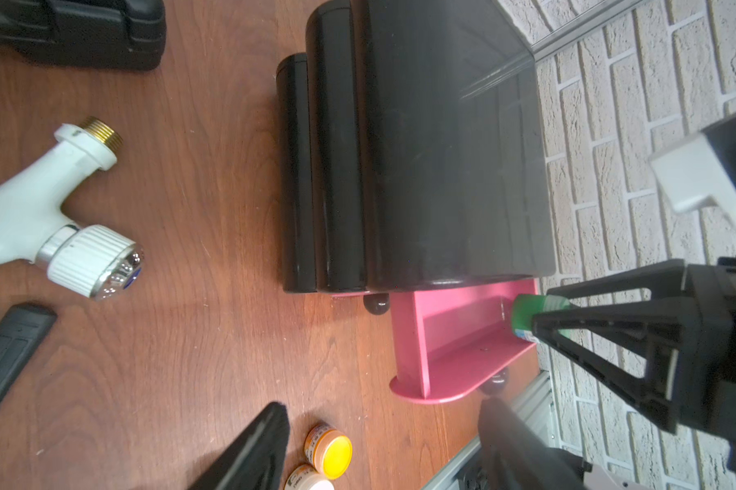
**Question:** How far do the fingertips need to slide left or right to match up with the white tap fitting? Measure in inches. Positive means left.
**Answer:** 6.5

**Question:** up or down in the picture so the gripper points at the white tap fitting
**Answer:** up

